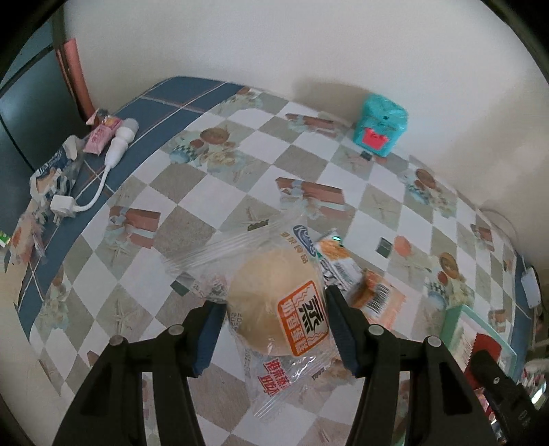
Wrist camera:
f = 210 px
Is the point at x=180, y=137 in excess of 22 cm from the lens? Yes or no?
Yes
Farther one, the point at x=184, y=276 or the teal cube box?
The teal cube box
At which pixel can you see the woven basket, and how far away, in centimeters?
There isn't a woven basket in this view.
